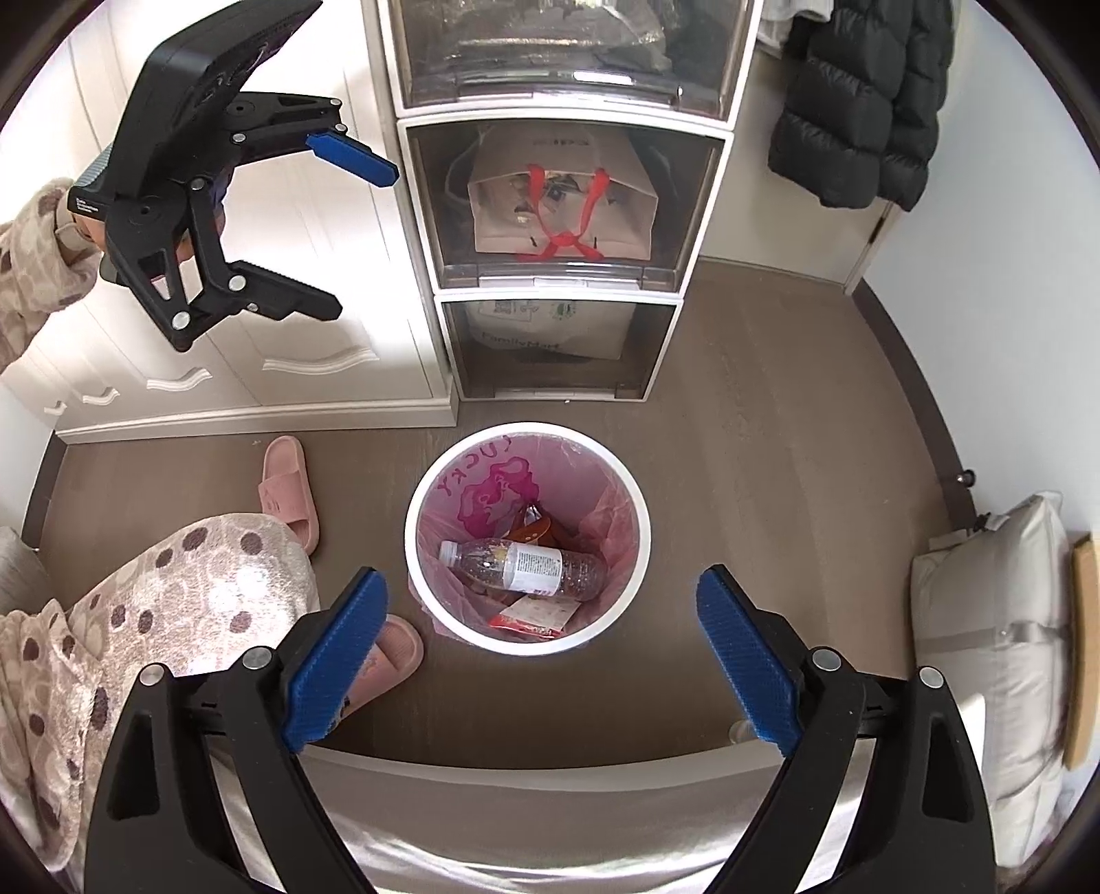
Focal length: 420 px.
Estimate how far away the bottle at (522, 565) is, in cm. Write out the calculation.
True span ≈ 6.1 cm
Edges: (518, 591), (526, 543)
Span in pixels = √((526 - 518)² + (591 - 543)²) = 49 px
Depth = focal length · true span / span in pixels = 420 · 6.1 / 49 = 52.3 cm
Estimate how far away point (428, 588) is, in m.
0.405
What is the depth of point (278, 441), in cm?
76.3
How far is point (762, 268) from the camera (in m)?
1.079
